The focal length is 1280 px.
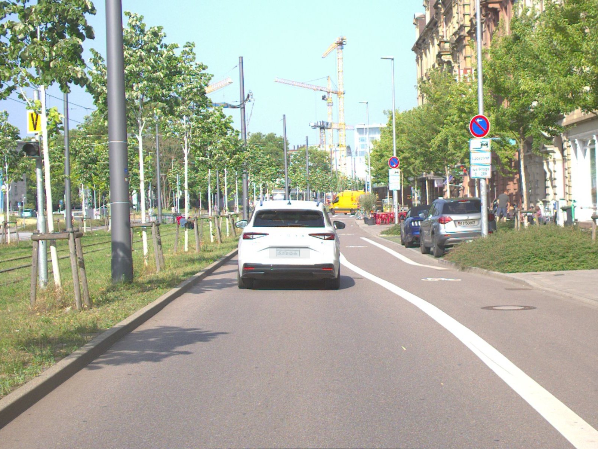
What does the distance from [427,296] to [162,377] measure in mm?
10182

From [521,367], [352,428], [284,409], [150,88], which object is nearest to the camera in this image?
[352,428]

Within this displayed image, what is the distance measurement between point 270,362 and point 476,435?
4070 millimetres

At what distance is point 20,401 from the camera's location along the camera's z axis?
922 cm

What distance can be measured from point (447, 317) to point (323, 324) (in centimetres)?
179

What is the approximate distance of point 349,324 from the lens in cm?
1596

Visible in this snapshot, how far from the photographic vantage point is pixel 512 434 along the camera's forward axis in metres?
8.47

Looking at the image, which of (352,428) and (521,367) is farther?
(521,367)

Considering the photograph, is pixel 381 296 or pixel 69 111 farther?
pixel 381 296

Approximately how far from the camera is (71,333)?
1407cm

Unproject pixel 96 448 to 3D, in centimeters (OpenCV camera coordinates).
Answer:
(-127, 139, 806)

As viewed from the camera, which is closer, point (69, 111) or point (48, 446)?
point (48, 446)

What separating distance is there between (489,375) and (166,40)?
58.4 ft

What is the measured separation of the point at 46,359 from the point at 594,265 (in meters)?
16.6

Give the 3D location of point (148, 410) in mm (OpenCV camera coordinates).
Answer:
(-1118, 1370, 9522)

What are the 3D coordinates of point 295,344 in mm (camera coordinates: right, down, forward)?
(-36, 1276, 13756)

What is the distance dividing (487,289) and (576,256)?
4.47m

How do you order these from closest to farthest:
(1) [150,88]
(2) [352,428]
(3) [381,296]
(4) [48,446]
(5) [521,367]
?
(4) [48,446] → (2) [352,428] → (5) [521,367] → (3) [381,296] → (1) [150,88]

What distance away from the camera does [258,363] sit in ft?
40.0

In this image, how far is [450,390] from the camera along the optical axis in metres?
10.4

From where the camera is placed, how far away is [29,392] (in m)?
9.78

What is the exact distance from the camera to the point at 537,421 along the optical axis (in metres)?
8.90

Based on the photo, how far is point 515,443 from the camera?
815 cm
